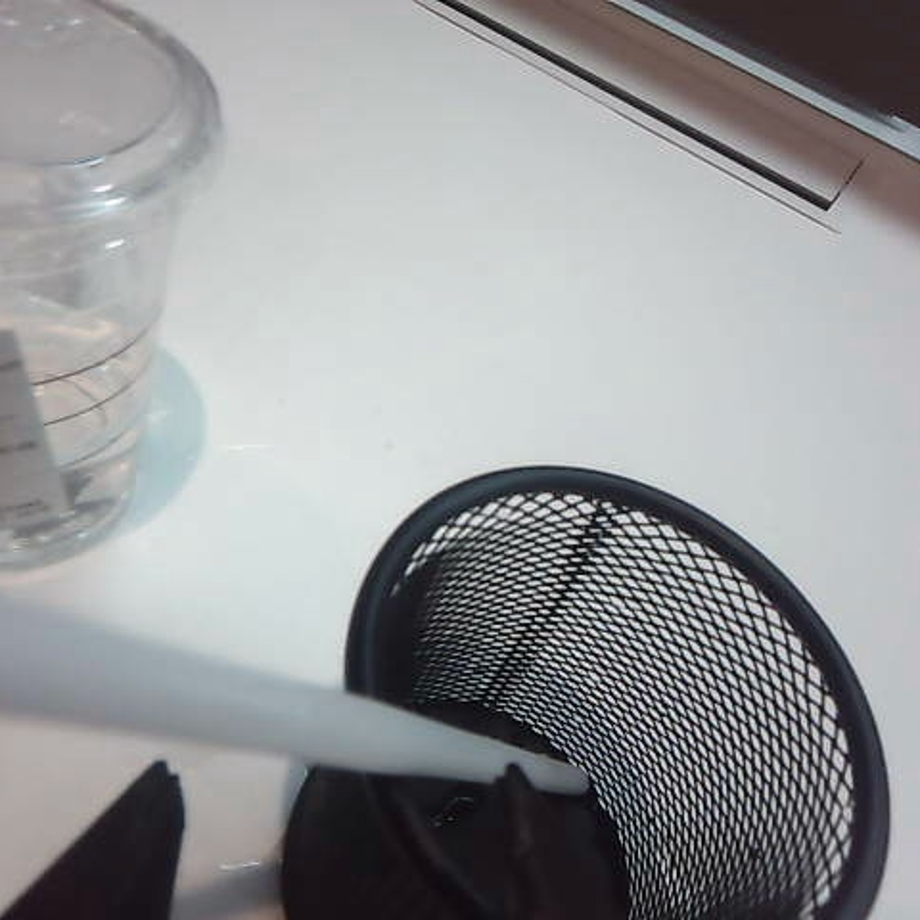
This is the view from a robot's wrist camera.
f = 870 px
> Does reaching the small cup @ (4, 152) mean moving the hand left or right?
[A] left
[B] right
A
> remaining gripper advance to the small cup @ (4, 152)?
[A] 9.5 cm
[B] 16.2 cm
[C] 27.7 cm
A
